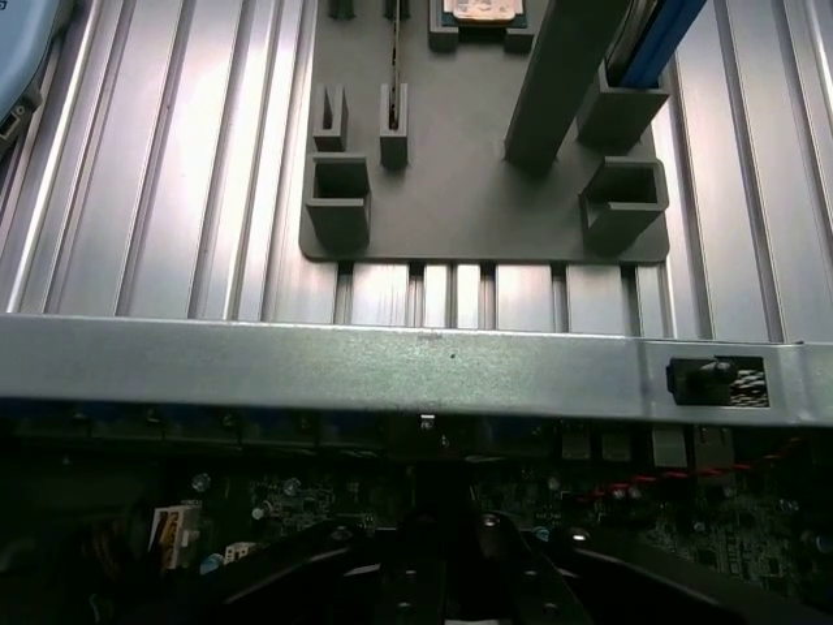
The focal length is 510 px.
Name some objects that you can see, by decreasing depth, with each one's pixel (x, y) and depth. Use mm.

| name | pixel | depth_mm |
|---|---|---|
| open metal computer chassis | [150, 207] | 299 |
| green circuit board | [743, 527] | 231 |
| white connector | [236, 551] | 216 |
| white connector | [175, 530] | 206 |
| red wire | [639, 479] | 201 |

